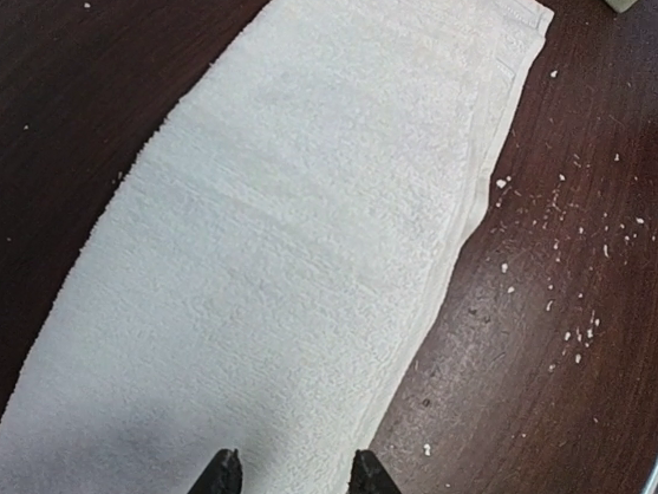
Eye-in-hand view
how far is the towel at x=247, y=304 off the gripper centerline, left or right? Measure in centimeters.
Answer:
1.7cm to the left
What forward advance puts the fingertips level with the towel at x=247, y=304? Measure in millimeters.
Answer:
59mm
